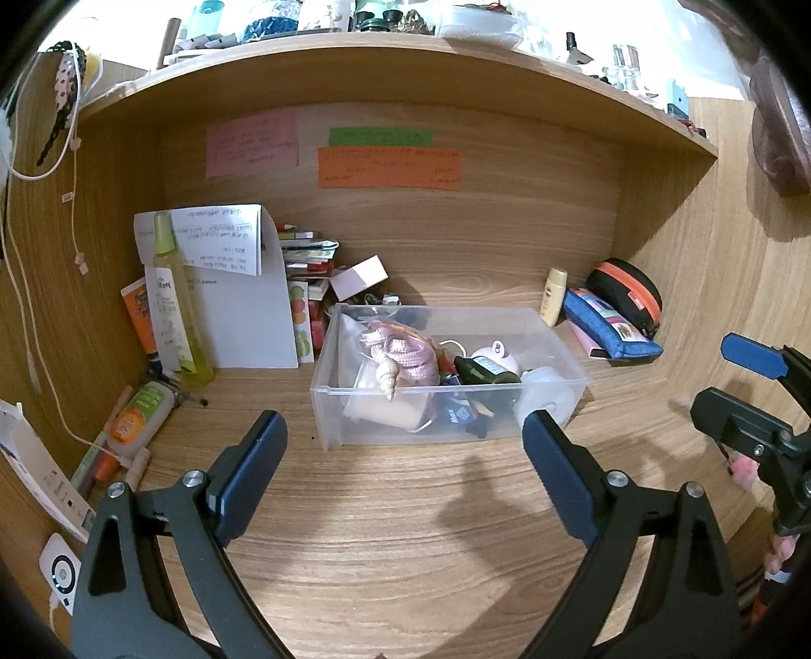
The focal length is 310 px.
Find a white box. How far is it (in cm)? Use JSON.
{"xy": [359, 276], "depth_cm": 39.5}
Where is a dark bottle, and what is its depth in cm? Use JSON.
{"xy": [482, 370], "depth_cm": 28.0}
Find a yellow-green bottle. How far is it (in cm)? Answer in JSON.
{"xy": [174, 303], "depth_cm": 27.9}
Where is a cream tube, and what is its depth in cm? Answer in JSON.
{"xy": [553, 293], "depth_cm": 46.8}
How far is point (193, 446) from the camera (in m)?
0.248
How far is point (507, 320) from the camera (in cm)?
39.4
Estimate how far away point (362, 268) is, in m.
0.393
